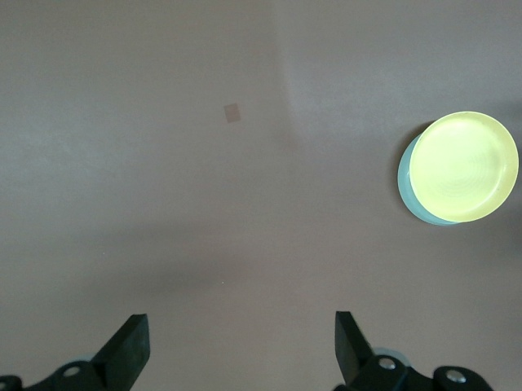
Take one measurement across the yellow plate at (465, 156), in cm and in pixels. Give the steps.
Real size ≈ 18.1 cm
Opposite edges: (438, 217), (489, 116)
Size in pixels = √((489 - 438)² + (217 - 116)²) = 113 px
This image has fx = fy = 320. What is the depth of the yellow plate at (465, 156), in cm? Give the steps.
Distance from the camera = focal length · real size / size in pixels = 320 · 18.1 / 113 = 51.3 cm
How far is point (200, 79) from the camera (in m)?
0.539
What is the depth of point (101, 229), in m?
0.570
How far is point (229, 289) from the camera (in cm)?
58.5
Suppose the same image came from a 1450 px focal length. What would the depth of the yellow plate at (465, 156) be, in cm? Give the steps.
Distance from the camera = focal length · real size / size in pixels = 1450 · 18.1 / 113 = 232.3 cm
